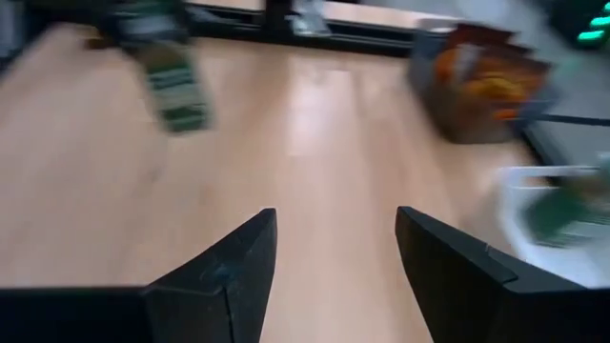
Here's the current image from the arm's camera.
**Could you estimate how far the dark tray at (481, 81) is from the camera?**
Approx. 0.364 m.

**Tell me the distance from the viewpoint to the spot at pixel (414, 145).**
Approx. 0.411 m.

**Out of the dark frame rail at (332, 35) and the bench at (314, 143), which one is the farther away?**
The dark frame rail.

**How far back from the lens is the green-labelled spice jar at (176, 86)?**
Approx. 0.251 m.

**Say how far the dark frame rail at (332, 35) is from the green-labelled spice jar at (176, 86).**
Approx. 0.363 m.

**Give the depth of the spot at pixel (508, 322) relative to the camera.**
Approx. 0.054 m.

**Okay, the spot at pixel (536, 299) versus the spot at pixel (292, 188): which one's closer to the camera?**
The spot at pixel (536, 299).

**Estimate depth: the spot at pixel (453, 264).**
Approx. 0.071 m.

